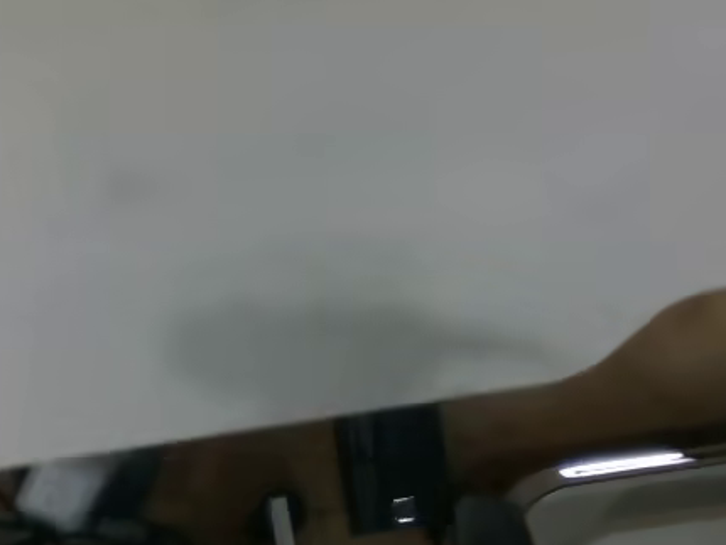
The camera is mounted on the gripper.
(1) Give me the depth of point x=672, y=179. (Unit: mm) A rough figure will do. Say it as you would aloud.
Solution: Three hundred ninety-eight millimetres.
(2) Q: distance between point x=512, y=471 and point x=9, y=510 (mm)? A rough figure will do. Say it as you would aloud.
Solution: Five hundred ninety-seven millimetres.
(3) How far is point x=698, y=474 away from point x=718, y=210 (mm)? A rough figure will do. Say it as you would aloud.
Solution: Seven hundred two millimetres.
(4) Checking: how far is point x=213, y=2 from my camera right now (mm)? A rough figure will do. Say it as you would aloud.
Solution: Three hundred ninety-six millimetres.
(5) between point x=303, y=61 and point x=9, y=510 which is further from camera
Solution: Point x=9, y=510.
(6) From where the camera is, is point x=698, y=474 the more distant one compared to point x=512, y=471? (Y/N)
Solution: N.
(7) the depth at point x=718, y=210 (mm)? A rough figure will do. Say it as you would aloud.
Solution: Three hundred ninety-eight millimetres.
